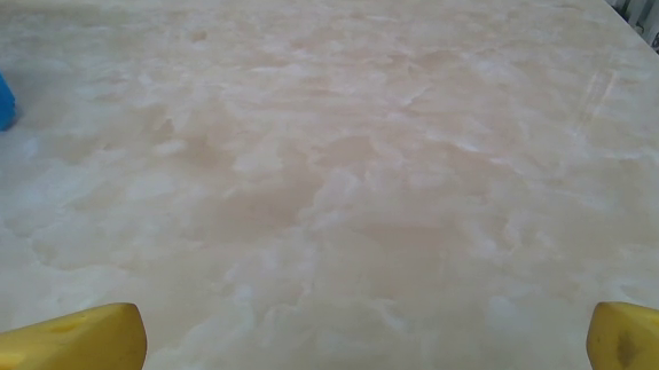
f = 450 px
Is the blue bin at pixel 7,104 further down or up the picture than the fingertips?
Up.
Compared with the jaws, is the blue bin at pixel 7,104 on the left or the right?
Left.
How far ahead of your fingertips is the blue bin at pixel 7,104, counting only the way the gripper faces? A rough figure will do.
7 in.
